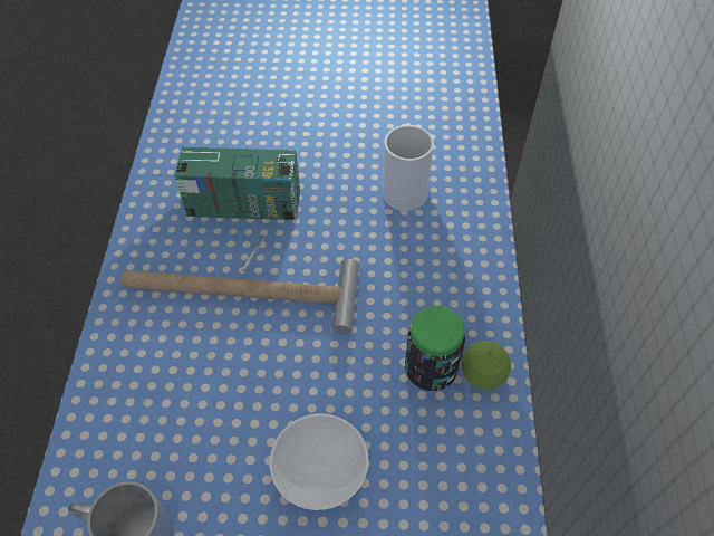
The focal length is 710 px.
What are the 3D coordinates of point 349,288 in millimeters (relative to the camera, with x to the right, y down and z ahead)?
(-10, 29, 983)

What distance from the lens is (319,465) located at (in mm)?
862

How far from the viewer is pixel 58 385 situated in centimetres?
176.3

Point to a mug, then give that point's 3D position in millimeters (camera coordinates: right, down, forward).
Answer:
[124,513], at (-272, 286, 830)

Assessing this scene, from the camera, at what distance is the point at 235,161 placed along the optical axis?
1.032m

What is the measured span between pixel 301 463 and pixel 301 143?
0.547 meters

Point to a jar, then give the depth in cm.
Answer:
(434, 347), 83.6 cm

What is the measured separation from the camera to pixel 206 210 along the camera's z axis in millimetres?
1076

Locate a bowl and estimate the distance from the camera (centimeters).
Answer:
(318, 461), 86.4 centimeters

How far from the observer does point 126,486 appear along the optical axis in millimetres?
780

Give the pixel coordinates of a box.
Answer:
(239, 183)

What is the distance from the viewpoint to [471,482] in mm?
852

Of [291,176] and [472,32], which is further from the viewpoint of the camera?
[472,32]

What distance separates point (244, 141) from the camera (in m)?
1.184

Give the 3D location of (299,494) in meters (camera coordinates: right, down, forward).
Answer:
(-0.068, 0.266, 0.836)

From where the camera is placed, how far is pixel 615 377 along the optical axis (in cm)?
114.8

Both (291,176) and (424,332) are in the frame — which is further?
(291,176)

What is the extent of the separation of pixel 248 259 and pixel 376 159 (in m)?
0.280

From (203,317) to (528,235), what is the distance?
1089 millimetres

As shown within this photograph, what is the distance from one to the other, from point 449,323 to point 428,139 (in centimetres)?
31.3

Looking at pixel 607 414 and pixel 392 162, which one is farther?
pixel 607 414
